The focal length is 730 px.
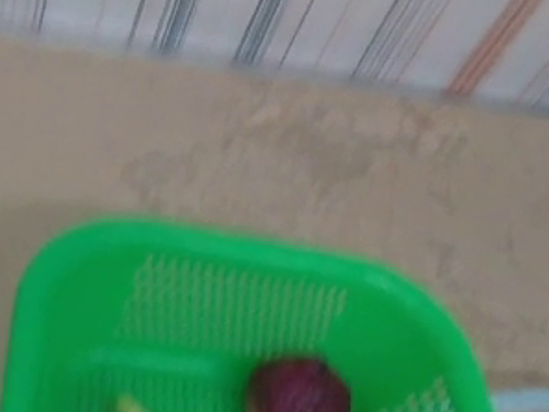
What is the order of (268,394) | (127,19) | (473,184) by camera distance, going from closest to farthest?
(268,394) < (127,19) < (473,184)

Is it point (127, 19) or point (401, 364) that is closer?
point (401, 364)

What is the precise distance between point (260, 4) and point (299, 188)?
0.192 meters

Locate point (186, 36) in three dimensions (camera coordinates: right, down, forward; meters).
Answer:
(-0.086, -0.165, 0.694)

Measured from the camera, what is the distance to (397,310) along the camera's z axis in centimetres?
45.3

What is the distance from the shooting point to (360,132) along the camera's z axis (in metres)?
0.703

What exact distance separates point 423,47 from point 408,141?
0.124 meters

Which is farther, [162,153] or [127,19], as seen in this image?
[127,19]

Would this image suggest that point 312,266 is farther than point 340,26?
No

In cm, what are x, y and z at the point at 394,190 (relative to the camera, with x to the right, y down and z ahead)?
(10.5, -1.5, 66.8)

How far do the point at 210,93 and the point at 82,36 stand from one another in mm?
135

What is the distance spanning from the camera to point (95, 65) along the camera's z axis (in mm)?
619

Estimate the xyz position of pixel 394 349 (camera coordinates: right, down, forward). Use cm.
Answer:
(7.2, 8.8, 46.1)

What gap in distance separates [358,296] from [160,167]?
204 millimetres

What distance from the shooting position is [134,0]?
25.47 inches

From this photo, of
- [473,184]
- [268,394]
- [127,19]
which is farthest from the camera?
[473,184]

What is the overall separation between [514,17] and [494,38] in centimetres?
2.9

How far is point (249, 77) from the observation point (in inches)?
27.34

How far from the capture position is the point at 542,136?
2.722 ft

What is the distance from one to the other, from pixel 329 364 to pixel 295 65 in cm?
38.5

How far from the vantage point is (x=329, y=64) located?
2.518ft

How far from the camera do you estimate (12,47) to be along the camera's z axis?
0.593 metres

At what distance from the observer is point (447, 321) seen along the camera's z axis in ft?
1.488
